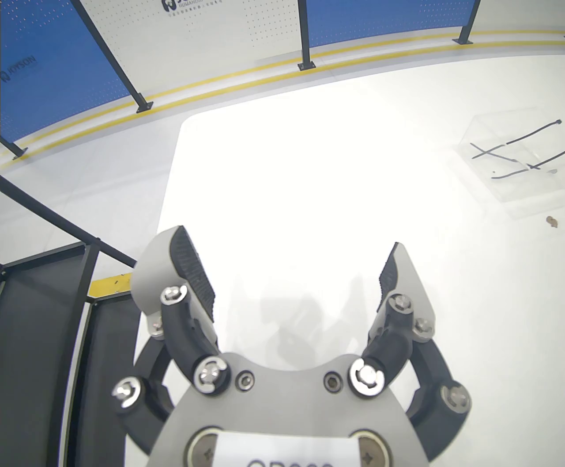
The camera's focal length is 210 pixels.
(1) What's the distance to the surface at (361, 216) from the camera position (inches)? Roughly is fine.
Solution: 9
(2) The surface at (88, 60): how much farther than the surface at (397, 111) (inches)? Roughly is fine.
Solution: 43
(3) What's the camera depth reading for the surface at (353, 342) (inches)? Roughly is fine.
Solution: 6
